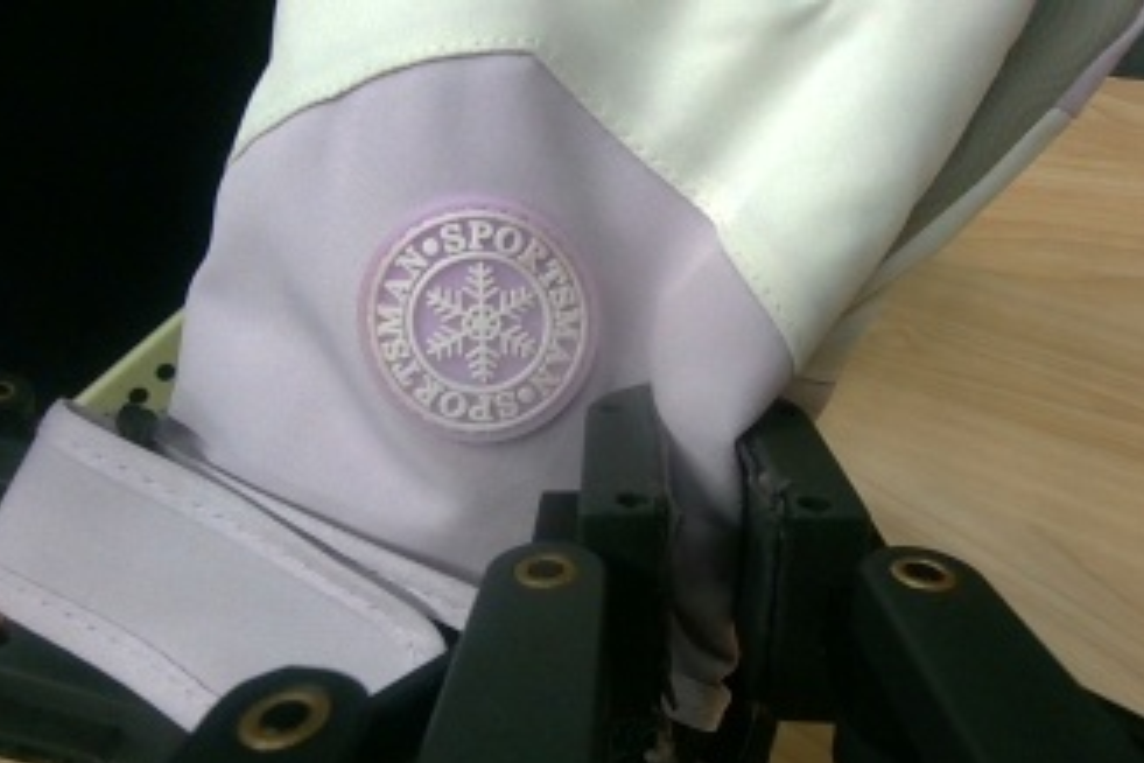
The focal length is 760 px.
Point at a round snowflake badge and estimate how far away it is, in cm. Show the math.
Location: (477, 323)
Edge pixels: (404, 232), (554, 412)
Span in pixels = √((554 − 404)² + (412 − 232)²) = 234 px
True span ≈ 3.1 cm
Distance = focal length × true span / span in pixels = 760 × 3.1 / 234 = 10.1 cm
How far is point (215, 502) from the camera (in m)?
0.105
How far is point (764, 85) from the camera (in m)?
0.092
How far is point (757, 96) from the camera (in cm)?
9.2
